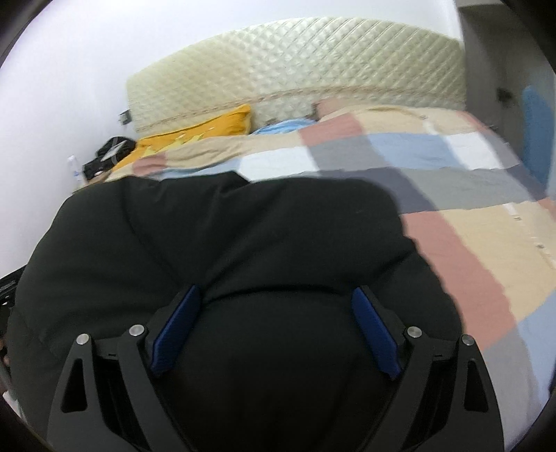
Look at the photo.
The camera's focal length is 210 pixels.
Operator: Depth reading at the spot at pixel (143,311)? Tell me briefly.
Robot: Somewhere near 10.8 centimeters.
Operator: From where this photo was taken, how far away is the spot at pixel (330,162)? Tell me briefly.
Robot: That's 45.4 centimeters.
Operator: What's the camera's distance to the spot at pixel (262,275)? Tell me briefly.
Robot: Roughly 11.6 centimeters.
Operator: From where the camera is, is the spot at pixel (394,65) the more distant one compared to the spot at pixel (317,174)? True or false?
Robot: true
